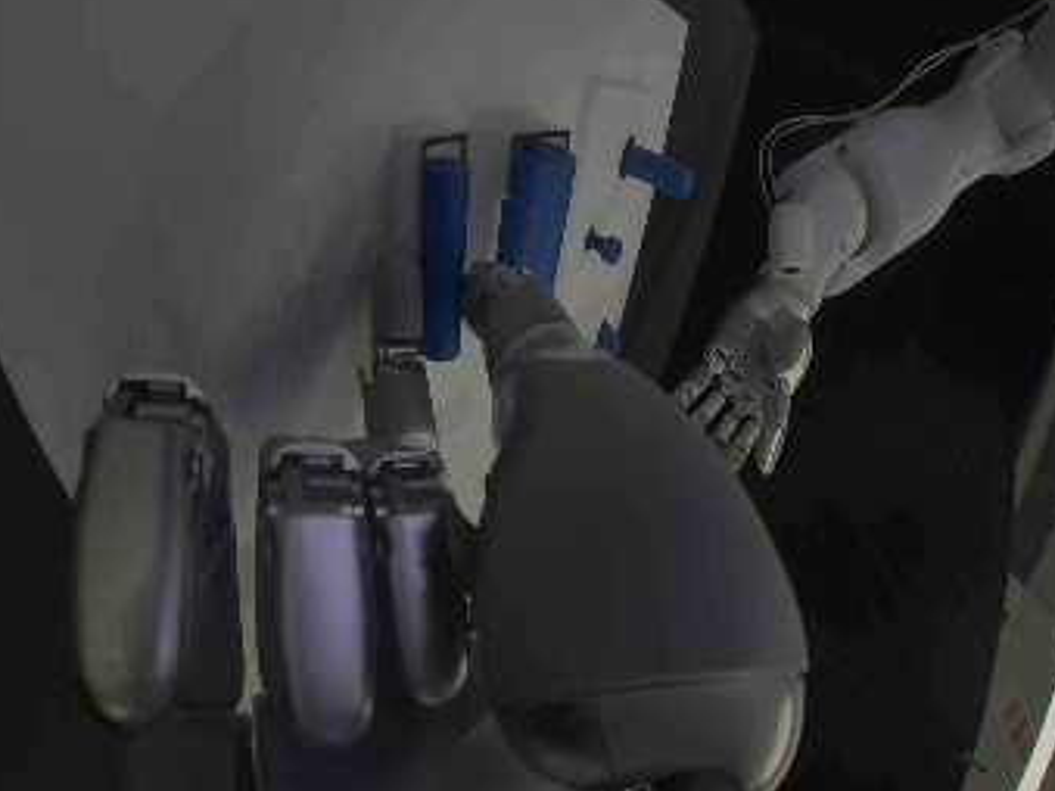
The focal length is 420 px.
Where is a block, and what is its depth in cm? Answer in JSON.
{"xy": [536, 203], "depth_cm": 14.3}
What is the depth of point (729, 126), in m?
0.492
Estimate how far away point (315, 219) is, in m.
0.113
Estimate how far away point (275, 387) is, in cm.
12.5
